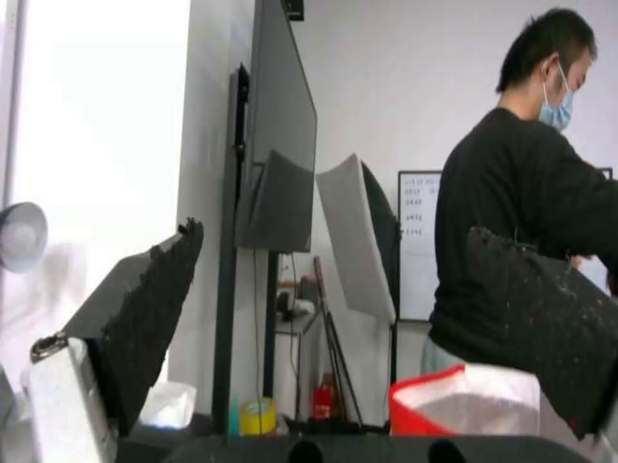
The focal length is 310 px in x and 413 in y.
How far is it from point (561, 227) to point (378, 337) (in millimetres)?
2162

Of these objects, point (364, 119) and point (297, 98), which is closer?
point (297, 98)

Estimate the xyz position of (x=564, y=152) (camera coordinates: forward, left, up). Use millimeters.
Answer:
(792, -661, 155)

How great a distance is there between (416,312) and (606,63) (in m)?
2.059

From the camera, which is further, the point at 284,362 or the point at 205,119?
the point at 284,362

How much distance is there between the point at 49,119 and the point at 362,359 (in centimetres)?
257.1

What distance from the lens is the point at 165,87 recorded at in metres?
0.812

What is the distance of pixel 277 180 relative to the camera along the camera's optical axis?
3.085 ft

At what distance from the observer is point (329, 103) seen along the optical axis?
280.7 cm

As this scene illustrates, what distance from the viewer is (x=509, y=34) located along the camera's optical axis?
8.322ft

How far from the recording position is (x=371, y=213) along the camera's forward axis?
1562 millimetres

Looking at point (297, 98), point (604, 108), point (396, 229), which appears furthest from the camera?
point (604, 108)

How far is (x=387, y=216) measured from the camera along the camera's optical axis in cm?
170.9

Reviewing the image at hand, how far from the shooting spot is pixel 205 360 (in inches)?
37.37

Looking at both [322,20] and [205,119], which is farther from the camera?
[322,20]

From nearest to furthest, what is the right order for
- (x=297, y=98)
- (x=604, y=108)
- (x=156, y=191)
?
(x=156, y=191) → (x=297, y=98) → (x=604, y=108)

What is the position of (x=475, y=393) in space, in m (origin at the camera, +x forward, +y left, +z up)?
(0.368, -0.199, -0.146)

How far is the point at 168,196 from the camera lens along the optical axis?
80.7 centimetres

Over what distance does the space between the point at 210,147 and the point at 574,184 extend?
0.979m

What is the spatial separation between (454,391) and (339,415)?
245.8cm

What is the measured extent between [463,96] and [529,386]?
2659 millimetres

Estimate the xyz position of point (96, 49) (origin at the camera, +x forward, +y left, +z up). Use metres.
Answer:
(0.846, 0.589, 0.380)

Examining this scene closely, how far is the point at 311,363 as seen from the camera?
2305 mm
